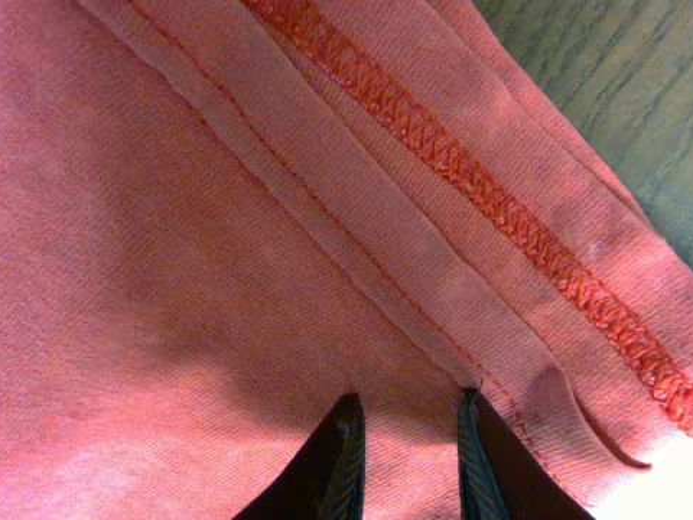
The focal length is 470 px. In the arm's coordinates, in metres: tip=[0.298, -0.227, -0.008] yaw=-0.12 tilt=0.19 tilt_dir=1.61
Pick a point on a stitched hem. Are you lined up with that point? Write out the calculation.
Stitched hem: pixel (527, 217)
Spot straight below the gripper: (407, 419)
Error right in the picture ≈ 0.022 m
Error up in the picture ≈ 0.043 m
Picture right, in the arm's axes = (cos(yaw), sin(yaw)) = (cos(-0.12), sin(-0.12)) = (0.993, -0.120)
Picture up, in the arm's axes = (-sin(yaw), cos(yaw)) = (0.120, 0.993)
Move = error right × picture right + error up × picture up = 0.022 × (0.993, -0.120) + 0.043 × (0.120, 0.993) = (0.027, 0.040) m
New position = tip + move = (0.298, -0.227) + (0.027, 0.040) = (0.325, -0.187) m
Distance to move = √(0.027² + 0.040²) = 0.048 m
Lined up (within 0.02 m)? 0.048 ≥ 0.02, so no
